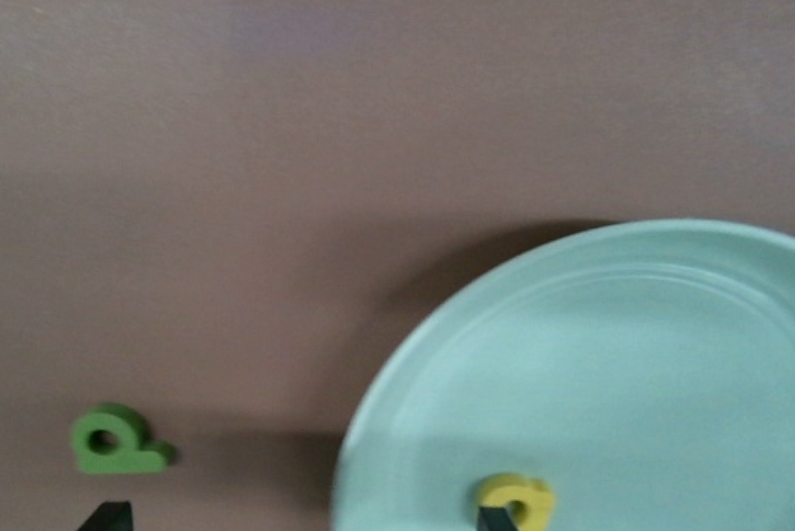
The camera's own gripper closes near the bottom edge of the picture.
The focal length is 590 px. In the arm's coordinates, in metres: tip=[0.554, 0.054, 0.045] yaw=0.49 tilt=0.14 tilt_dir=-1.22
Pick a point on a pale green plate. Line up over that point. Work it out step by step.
Pale green plate: pixel (638, 365)
Going straight down, the gripper lands at: (319, 436)
Gap right in the picture: about 0.109 m
Gap up in the picture: about 0.029 m
Picture right, in the arm's axes = (cos(yaw), sin(yaw)) = (cos(0.49), sin(0.49)) = (0.882, 0.471)
Picture up, in the arm's axes = (-sin(yaw), cos(yaw)) = (-0.471, 0.882)
Move = gap right * picture right + gap up * picture up = 0.109 * (0.882, 0.471) + 0.029 * (-0.471, 0.882) = (0.082, 0.077) m
New position = tip + move = (0.554, 0.054) + (0.082, 0.077) = (0.636, 0.131) m
Distance to move = sqrt(0.082^2 + 0.077^2) = 0.112 m
Lined up already (within 0.02 m)? 0.112 >= 0.02, so no
